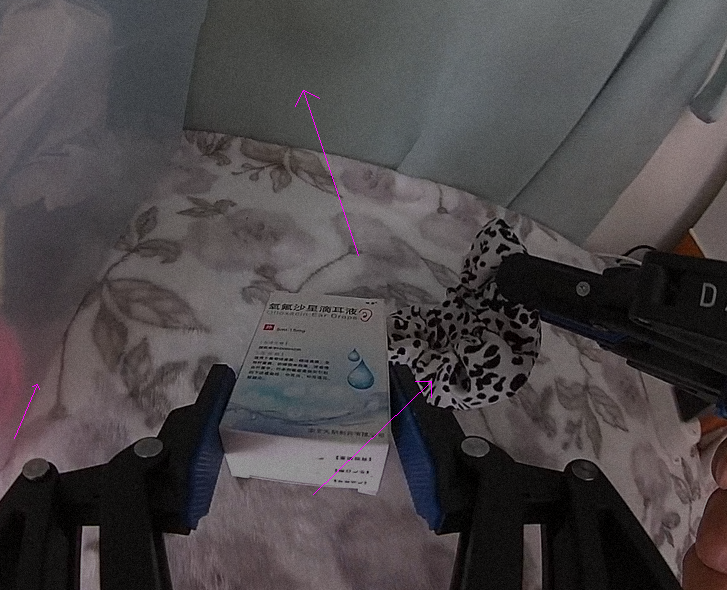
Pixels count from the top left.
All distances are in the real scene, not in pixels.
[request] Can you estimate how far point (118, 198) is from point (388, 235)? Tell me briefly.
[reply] distance from point (388, 235) to point (118, 198) is roughly 0.178 meters
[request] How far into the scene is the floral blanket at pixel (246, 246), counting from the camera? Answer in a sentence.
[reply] The floral blanket at pixel (246, 246) is at a depth of 0.221 meters.
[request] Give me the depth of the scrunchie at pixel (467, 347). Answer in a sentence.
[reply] The distance between the lens and the scrunchie at pixel (467, 347) is 0.160 meters.
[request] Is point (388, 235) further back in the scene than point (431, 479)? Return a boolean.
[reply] True
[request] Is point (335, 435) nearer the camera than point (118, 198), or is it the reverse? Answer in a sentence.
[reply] Between point (118, 198) and point (335, 435), the nearer to the camera turns out to be point (335, 435).
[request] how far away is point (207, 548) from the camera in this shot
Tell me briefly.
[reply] Looking through the camera, point (207, 548) is about 0.117 meters away.
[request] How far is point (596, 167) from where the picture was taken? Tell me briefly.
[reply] The depth of point (596, 167) is 0.288 meters.
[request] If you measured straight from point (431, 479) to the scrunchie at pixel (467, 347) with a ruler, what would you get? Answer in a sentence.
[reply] Measured in 3D, the distance from point (431, 479) to the scrunchie at pixel (467, 347) is 0.090 meters.
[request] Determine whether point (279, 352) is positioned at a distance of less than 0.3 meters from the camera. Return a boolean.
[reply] True
